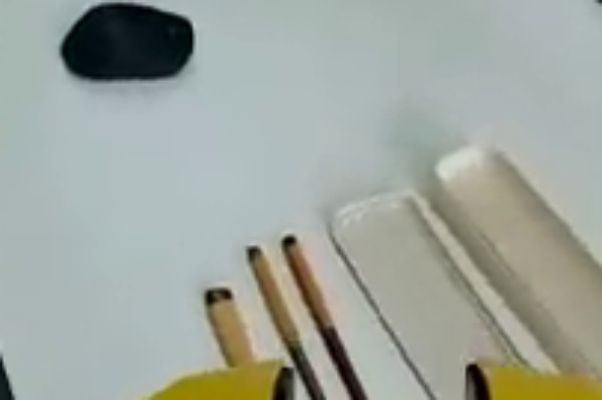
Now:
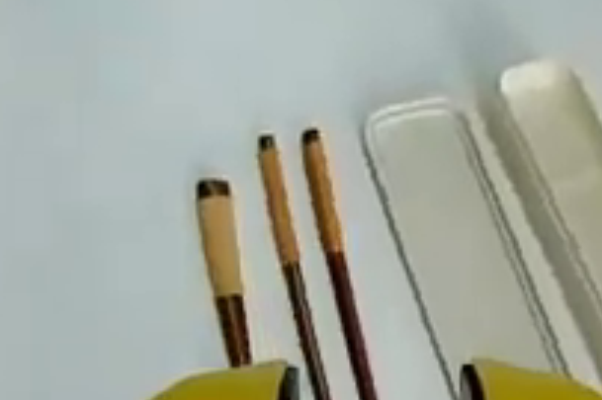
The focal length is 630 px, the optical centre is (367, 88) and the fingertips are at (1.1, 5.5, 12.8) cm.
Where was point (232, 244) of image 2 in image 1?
[243, 337]
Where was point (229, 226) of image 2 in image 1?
[237, 323]
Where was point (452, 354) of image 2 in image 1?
[441, 393]
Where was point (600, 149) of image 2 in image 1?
[532, 206]
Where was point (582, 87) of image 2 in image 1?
[507, 159]
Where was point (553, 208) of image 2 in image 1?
[501, 260]
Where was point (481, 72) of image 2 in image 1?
[419, 162]
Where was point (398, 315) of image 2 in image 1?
[390, 368]
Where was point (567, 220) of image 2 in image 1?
[516, 267]
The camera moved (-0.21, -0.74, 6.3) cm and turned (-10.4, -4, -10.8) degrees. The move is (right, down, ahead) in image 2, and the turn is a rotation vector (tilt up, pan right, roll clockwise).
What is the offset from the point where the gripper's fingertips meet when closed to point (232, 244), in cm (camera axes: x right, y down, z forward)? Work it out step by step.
Same point in image 1: (243, 337)
Lens distortion: too large to triangulate
Depth by eye ≈ 26.1 cm
Right of the camera ≈ -5.8 cm
Down from the camera ≈ 6.7 cm
From the fingertips = (right, down, depth) - fingertips = (-5.8, 6.7, 26.1) - (1.1, 5.5, 12.8) = (-6.9, 1.2, 13.3) cm
Would closing now pinch that exact spot? no
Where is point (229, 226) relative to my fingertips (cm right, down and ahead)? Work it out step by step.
Same point in image 1: (237, 323)
Lens distortion: too large to triangulate
Depth by eye ≈ 26.5 cm
Right of the camera ≈ -6.0 cm
Down from the camera ≈ 6.0 cm
From the fingertips = (right, down, depth) - fingertips = (-6.0, 6.0, 26.5) - (1.1, 5.5, 12.8) = (-7.1, 0.5, 13.7) cm
Would closing now pinch that exact spot? no
